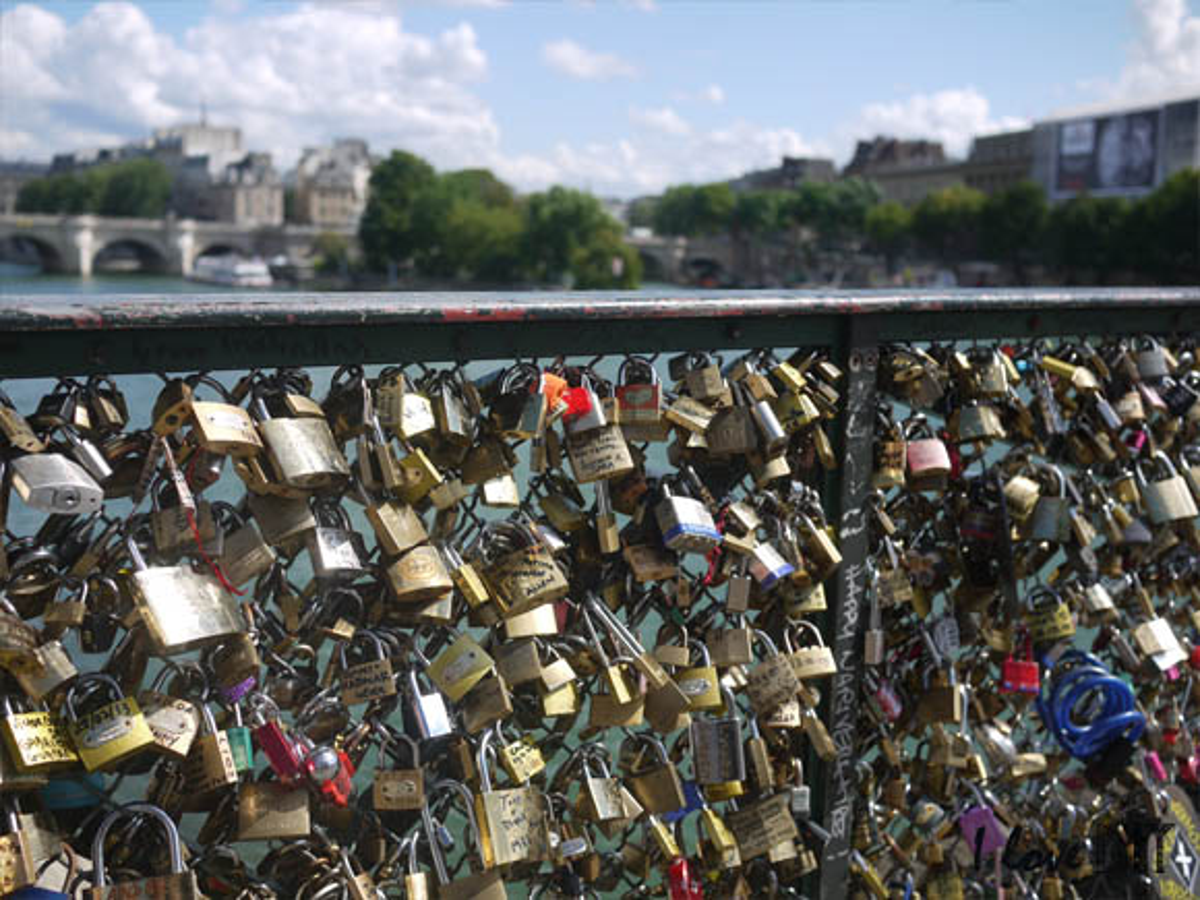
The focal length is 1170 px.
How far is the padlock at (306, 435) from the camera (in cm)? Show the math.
Edge pixels: (278, 393), (319, 489)
Physical size: about 12.8 cm
Size in pixels = sqrt((319 - 278)^2 + (489 - 393)^2) = 104 px
Distance from the camera = focal length * physical size / size in pixels = 1170 * 12.8 / 104 = 144.0 cm
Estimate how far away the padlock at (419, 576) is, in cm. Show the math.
Edge pixels: (389, 586), (446, 564)
Physical size: about 8.2 cm
Size in pixels = sqrt((446 - 389)^2 + (586 - 564)^2) = 61 px
Distance from the camera = focal length * physical size / size in pixels = 1170 * 8.2 / 61 = 157.3 cm
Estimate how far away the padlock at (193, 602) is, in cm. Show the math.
Edge pixels: (129, 536), (170, 654)
Physical size: about 14.4 cm
Size in pixels = sqrt((170 - 129)^2 + (654 - 536)^2) = 125 px
Distance from the camera = focal length * physical size / size in pixels = 1170 * 14.4 / 125 = 134.8 cm
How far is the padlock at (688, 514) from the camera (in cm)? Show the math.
Edge pixels: (668, 484), (668, 548)
Physical size: about 9.7 cm
Size in pixels = 548 - 484 = 64 px
Distance from the camera = focal length * physical size / size in pixels = 1170 * 9.7 / 64 = 177.3 cm
